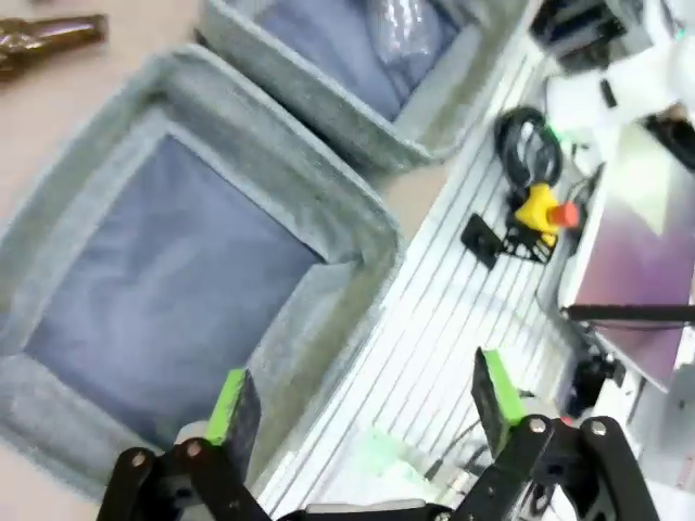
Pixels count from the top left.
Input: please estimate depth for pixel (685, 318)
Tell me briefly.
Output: The camera is 37.2 cm from pixel (685, 318).
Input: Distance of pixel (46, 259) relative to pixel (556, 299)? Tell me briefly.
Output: Approximately 76.5 cm.
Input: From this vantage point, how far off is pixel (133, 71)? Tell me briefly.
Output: 26.6 cm or so.
